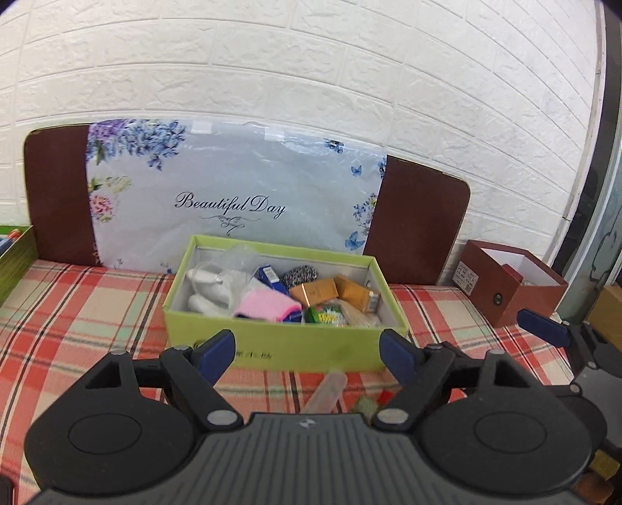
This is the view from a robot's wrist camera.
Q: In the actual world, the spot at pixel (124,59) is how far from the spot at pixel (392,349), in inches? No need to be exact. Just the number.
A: 19
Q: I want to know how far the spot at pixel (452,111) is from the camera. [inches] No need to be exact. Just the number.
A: 17
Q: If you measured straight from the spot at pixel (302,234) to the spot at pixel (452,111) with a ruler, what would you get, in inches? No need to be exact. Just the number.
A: 14
